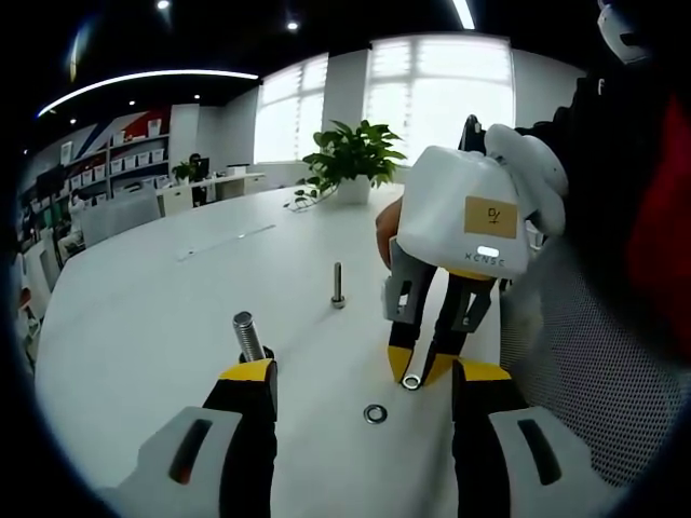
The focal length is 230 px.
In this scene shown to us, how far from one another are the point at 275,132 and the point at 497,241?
444.5cm

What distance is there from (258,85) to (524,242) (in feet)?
17.508

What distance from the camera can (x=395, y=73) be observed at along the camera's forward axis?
212.3cm

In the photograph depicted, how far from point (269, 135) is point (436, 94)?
120.68 inches

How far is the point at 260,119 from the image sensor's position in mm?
3587

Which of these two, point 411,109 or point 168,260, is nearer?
point 168,260

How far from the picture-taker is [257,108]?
3.526m

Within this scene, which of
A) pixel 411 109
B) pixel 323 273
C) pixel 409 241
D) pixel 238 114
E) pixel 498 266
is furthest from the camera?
pixel 238 114

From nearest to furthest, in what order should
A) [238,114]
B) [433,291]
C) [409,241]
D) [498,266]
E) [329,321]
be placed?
[498,266]
[409,241]
[329,321]
[433,291]
[238,114]

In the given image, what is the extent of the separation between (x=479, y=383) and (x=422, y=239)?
0.225ft

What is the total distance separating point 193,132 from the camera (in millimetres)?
3736

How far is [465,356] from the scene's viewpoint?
8.80 inches

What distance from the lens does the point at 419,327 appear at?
0.176m

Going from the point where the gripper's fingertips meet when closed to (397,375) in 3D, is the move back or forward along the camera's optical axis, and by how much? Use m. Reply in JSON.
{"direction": "forward", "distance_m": 0.068}

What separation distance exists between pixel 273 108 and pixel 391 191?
11.863 ft

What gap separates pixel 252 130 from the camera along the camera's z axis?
375.6cm

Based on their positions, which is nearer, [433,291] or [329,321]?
[329,321]

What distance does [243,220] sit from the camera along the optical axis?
0.659m

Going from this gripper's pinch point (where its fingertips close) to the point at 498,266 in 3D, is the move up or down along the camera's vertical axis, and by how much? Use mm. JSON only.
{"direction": "up", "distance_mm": 57}

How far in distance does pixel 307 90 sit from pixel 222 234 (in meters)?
3.693

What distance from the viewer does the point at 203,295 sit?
291 millimetres

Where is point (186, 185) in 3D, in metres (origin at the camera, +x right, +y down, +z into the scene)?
(-2.239, -1.013, 2.231)

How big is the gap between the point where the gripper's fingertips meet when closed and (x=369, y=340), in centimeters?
13.6

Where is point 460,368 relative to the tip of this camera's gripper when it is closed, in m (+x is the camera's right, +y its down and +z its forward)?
(0.046, -0.008, -0.023)

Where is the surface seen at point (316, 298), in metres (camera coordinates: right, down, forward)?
(-0.057, 0.051, 0.317)

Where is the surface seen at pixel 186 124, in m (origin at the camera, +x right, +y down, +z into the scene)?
(-4.023, -3.240, 3.455)

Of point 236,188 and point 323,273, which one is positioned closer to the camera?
point 323,273
